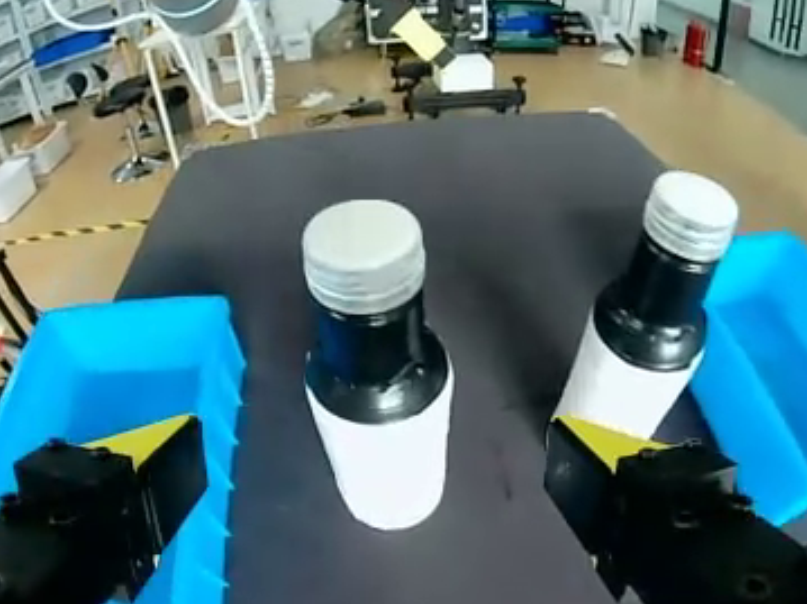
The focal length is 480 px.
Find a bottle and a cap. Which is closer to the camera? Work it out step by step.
Bottle: at (644, 337), depth ≈ 19.1 cm
Cap: at (365, 261), depth ≈ 14.1 cm
Depths: 14.1 < 19.1
Closer: cap
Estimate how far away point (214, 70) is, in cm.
309.6
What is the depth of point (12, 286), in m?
1.07
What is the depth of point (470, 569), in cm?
23.0
